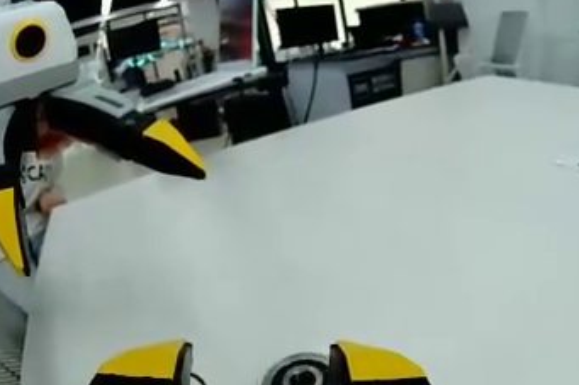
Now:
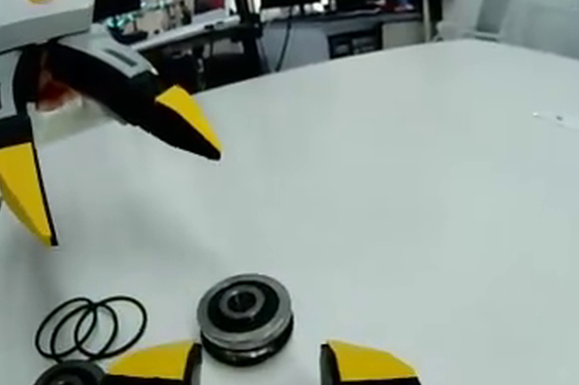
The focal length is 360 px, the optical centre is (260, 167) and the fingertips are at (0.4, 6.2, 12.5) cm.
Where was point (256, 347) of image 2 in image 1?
out of view
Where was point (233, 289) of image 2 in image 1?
[295, 367]
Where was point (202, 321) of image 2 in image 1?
out of view
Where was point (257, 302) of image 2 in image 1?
[316, 382]
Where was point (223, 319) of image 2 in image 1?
out of view
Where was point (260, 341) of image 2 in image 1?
out of view
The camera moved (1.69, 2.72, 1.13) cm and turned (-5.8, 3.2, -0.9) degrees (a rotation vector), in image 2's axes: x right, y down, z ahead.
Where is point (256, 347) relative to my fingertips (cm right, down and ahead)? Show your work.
Match in image 1: out of view, so can't triangulate
Depth by eye ≈ 13.2 cm
Right of the camera ≈ -0.2 cm
Down from the camera ≈ 7.3 cm
From the fingertips = (right, down, depth) - fingertips = (-0.2, 7.3, 13.2) - (0.4, 6.2, 12.5) = (-0.6, 1.1, 0.7) cm
Between the fingers? maybe
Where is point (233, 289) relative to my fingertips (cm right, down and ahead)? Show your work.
Match in image 1: (295, 367)
Lens distortion: too large to triangulate
Depth by eye ≈ 15.4 cm
Right of the camera ≈ -1.2 cm
Down from the camera ≈ 5.5 cm
From the fingertips = (right, down, depth) - fingertips = (-1.2, 5.5, 15.4) - (0.4, 6.2, 12.5) = (-1.6, -0.7, 2.9) cm
Between the fingers? no
